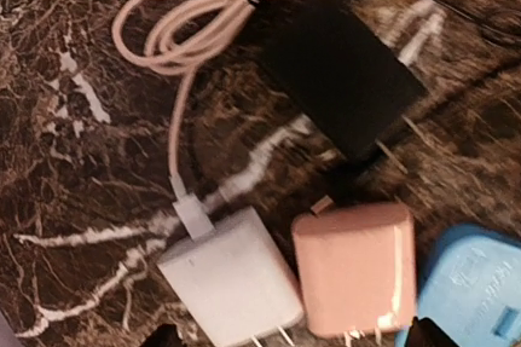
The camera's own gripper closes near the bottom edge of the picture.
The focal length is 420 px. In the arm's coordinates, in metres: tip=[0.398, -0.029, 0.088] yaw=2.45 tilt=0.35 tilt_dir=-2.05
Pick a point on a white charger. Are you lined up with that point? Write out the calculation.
White charger: at (229, 272)
Where the gripper would land: (305, 269)
Offset right in the picture ≈ -0.028 m
Offset up in the picture ≈ -0.002 m
Picture right, in the arm's axes = (cos(yaw), sin(yaw)) = (cos(2.45), sin(2.45)) = (-0.770, 0.638)
Picture up, in the arm's axes = (-sin(yaw), cos(yaw)) = (-0.638, -0.770)
Move = offset right × picture right + offset up × picture up = -0.028 × (-0.770, 0.638) + (-0.002) × (-0.638, -0.770) = (0.023, -0.016) m
Target = tip + move = (0.398, -0.029) + (0.023, -0.016) = (0.421, -0.045) m
Length of the move = √(0.023² + (-0.016)²) = 0.028 m
Lined up (within 0.02 m)? 0.028 ≥ 0.02, so no
